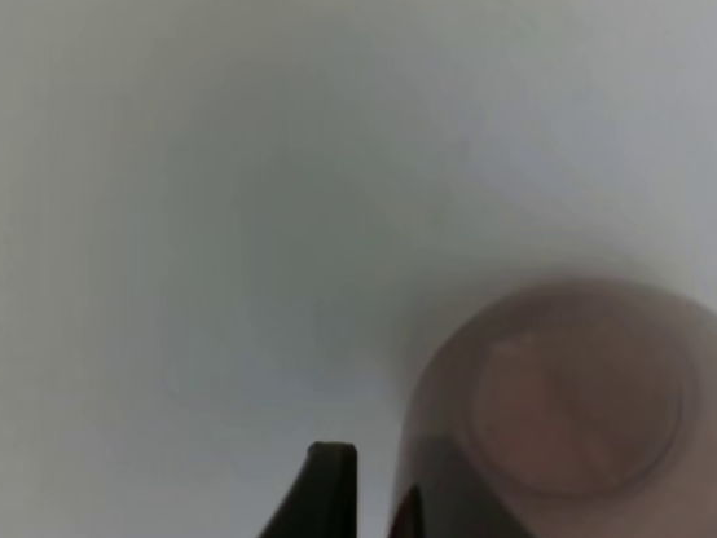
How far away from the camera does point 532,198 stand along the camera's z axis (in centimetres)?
14.5

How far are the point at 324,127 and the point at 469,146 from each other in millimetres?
26

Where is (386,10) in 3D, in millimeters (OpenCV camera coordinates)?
(5, -44, 136)

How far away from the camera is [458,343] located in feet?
0.506

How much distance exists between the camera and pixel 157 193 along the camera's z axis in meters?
0.143

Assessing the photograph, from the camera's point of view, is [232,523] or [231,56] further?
[232,523]

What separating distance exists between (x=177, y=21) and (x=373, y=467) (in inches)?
3.62

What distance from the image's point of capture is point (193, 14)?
0.442 ft

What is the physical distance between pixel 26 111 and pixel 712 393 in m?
0.139

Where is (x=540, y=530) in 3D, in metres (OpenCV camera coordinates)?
(0.037, 0.053, 0.158)

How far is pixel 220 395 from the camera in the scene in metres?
0.153

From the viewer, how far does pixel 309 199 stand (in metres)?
0.144

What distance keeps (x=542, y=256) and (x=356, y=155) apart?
40mm

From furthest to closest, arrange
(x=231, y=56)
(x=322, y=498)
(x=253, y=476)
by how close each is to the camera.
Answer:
(x=253, y=476), (x=231, y=56), (x=322, y=498)

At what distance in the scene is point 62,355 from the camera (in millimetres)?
152

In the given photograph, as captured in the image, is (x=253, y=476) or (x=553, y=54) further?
(x=253, y=476)

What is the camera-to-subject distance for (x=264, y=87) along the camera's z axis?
0.138 m

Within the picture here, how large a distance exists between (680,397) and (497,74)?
7.3 centimetres

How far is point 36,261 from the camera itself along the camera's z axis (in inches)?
5.77

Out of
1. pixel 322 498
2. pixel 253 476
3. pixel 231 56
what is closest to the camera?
pixel 322 498

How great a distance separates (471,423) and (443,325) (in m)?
0.021

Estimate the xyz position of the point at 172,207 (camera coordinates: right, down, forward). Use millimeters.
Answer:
(-34, -11, 143)
